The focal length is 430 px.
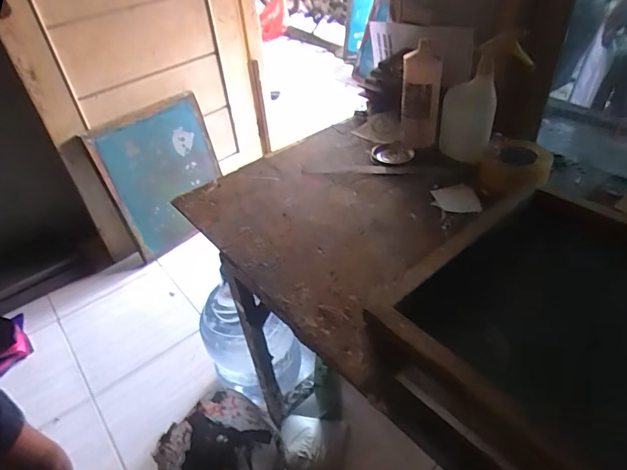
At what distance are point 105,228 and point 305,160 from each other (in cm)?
102.4

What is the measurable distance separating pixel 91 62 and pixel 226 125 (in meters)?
0.558

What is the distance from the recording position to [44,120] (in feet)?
4.499

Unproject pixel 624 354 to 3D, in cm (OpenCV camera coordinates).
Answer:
(52.3, 20.2, 72.7)

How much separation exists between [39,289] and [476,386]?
66.19 inches

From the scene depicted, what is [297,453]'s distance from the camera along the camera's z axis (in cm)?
105.6

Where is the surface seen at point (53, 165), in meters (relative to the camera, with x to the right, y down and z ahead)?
(-0.924, -0.248, 1.536)

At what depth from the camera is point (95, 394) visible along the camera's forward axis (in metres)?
1.328

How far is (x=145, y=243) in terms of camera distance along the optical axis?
1722 mm

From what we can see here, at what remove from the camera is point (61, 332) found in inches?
60.22

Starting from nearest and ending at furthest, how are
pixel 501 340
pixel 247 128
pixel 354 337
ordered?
1. pixel 354 337
2. pixel 501 340
3. pixel 247 128

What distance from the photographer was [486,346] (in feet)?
2.770

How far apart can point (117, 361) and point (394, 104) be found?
1.201m

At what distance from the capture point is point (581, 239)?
721 mm

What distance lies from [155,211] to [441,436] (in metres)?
1.442

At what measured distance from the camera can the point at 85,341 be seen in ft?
4.931

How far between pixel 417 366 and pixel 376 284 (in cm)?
16.4

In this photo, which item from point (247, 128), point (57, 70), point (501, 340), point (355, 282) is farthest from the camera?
point (247, 128)

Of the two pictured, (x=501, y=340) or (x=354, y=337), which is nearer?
(x=354, y=337)

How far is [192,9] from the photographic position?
1.557m

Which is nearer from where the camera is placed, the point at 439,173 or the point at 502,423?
the point at 502,423

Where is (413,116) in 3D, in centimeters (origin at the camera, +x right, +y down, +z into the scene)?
(23.5, -27.8, 101.1)

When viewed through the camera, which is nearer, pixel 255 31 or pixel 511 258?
pixel 511 258
